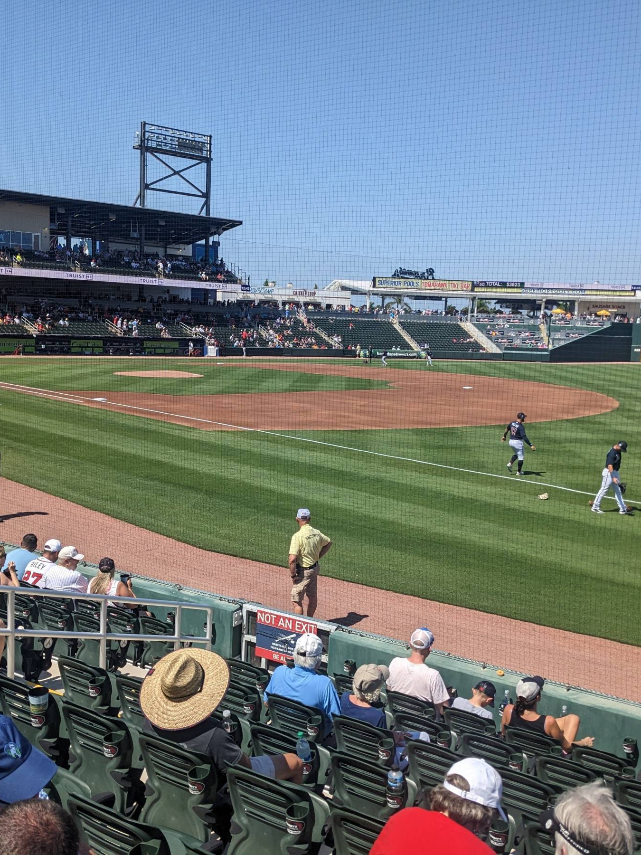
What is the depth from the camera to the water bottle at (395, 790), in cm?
411.3
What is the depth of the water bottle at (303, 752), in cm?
456.2
